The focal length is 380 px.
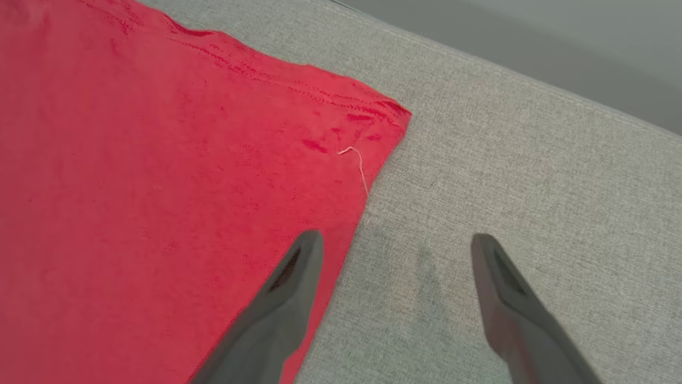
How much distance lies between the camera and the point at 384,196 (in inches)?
8.37

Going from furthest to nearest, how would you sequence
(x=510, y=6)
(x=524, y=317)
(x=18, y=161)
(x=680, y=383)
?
(x=510, y=6) > (x=18, y=161) > (x=680, y=383) > (x=524, y=317)

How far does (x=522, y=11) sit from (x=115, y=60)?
34.1cm

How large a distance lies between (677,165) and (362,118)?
203 mm

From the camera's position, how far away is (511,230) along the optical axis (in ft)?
0.671

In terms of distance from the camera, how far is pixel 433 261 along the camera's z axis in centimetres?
20.2

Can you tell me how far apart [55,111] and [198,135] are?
0.282ft

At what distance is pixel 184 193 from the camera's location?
218mm

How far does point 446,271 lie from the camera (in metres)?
0.200

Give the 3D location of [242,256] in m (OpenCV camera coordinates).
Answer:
(-0.053, 0.035, 0.208)

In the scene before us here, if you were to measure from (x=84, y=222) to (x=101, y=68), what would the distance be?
0.093 metres

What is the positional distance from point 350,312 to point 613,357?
0.147 meters

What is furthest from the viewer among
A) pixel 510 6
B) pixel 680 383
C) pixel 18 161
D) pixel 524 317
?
pixel 510 6

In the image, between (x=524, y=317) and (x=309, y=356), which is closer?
(x=524, y=317)

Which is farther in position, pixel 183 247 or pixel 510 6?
pixel 510 6

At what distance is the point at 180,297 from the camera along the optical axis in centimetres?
20.6

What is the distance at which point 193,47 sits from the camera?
0.242 metres

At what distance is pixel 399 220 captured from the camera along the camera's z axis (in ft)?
0.685

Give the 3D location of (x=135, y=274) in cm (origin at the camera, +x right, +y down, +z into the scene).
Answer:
(-11.0, 4.5, 21.0)

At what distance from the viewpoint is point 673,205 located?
0.206 meters

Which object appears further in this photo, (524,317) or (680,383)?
(680,383)

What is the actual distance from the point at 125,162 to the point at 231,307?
10.3cm

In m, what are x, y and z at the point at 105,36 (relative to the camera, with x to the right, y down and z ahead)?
(-0.144, -0.096, 0.246)
